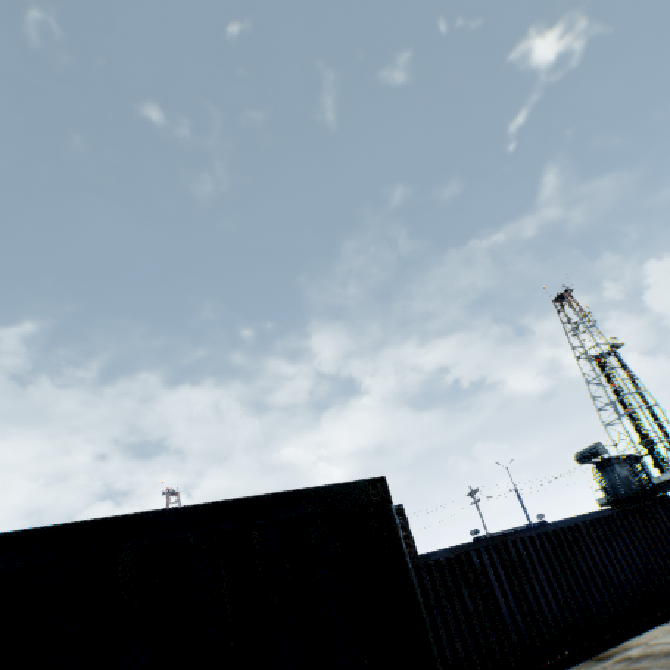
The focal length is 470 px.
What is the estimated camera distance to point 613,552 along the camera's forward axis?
12.3m

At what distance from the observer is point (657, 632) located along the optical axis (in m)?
10.7

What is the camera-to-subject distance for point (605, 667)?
902 centimetres

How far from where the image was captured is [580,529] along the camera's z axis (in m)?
12.3

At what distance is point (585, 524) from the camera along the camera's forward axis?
12515 millimetres

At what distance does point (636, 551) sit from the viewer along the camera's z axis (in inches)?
497

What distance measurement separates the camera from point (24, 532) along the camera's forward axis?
243 centimetres

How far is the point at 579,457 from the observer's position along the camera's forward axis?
28147 mm

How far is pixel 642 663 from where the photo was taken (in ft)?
28.1

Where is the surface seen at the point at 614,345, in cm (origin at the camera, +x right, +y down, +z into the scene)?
(3891, 193, 6388)
